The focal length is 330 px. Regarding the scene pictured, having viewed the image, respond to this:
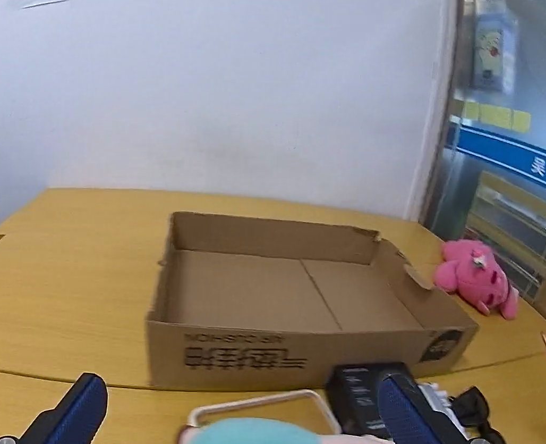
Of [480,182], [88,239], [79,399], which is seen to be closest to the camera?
[79,399]

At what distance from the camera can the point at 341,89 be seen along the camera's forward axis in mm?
1000

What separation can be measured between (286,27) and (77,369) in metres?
1.015

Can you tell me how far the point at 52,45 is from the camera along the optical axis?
72.6cm

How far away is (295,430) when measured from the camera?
0.180 m

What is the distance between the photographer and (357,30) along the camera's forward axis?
3.076 ft

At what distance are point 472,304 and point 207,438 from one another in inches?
26.80

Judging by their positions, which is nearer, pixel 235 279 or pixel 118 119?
pixel 235 279

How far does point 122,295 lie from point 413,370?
42.1 cm

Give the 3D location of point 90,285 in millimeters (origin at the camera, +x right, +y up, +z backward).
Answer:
(-281, -89, -439)

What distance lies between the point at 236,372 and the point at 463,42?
1.382 meters

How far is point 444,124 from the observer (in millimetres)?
1108

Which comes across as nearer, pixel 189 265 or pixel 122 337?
pixel 122 337

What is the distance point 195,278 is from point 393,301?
1.178 ft

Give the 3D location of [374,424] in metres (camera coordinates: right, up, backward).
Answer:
(0.099, -0.182, -0.250)

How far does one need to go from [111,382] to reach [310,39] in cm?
102.9

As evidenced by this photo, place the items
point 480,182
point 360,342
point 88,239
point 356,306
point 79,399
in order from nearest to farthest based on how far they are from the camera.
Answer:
point 79,399 → point 360,342 → point 356,306 → point 88,239 → point 480,182

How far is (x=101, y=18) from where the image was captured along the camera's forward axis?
74.5cm

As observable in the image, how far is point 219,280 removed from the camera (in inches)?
20.33

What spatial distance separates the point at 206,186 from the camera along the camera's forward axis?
3.337 feet

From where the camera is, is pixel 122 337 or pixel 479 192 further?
pixel 479 192

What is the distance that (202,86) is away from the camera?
0.904 metres

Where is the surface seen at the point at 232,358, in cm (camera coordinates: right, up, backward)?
(-3.8, -13.2, -29.5)
